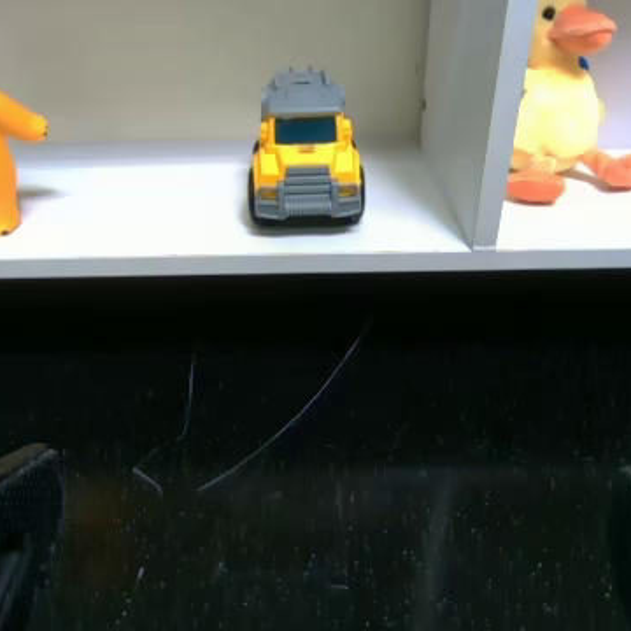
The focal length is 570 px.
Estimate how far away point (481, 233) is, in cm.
29.1
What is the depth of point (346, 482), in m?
0.286
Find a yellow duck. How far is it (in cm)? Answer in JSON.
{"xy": [560, 106], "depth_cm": 33.7}
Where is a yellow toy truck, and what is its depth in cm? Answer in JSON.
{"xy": [307, 169], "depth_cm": 28.6}
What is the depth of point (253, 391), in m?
0.346
